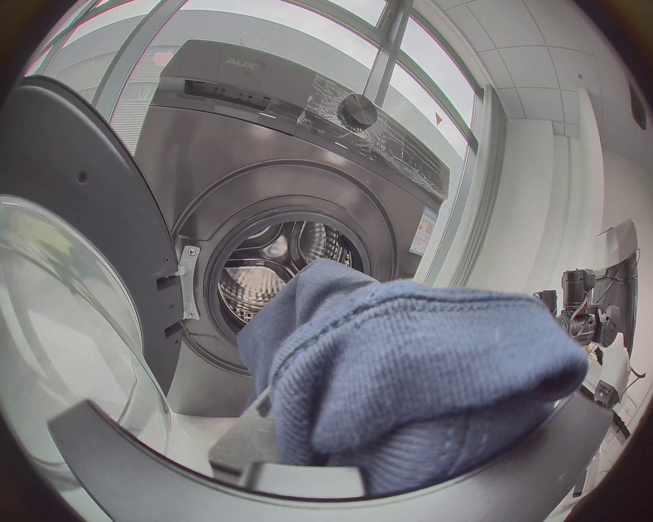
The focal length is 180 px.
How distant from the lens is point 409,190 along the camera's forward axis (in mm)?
326

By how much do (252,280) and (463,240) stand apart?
195.1cm

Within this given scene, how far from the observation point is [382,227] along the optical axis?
1.119ft

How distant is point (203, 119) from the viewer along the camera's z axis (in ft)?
0.528

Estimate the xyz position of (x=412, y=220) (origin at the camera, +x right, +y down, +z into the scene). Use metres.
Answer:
(0.190, -0.087, 0.361)

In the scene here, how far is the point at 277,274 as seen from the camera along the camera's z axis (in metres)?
0.592

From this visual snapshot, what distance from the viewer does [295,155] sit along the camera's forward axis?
229 millimetres

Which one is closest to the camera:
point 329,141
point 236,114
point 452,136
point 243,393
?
point 236,114

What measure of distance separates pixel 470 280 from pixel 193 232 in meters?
2.667

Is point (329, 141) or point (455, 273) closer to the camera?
point (329, 141)

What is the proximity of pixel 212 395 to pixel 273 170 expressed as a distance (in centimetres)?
51.1

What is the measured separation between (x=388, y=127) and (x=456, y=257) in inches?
72.69

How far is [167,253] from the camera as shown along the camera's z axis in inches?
6.30

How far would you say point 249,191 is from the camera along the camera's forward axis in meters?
0.229

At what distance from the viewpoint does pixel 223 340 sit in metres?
0.289

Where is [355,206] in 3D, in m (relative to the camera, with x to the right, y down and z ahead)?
(0.053, -0.096, 0.304)

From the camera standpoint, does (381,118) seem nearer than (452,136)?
Yes
